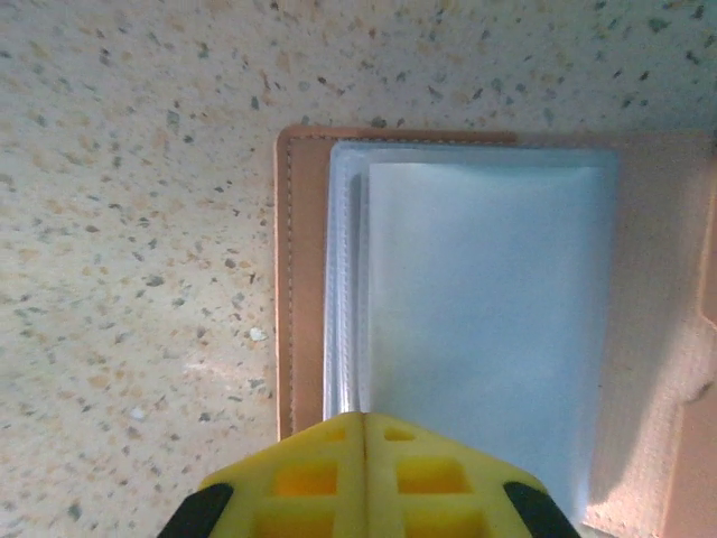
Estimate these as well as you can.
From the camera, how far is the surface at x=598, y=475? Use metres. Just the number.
0.123
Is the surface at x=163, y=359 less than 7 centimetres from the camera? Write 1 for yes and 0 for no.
0
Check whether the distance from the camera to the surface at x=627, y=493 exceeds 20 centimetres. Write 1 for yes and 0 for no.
0
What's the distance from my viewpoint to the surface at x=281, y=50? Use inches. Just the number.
4.2
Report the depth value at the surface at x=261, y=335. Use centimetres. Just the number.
11.7
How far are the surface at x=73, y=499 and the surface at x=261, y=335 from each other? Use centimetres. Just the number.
7.4
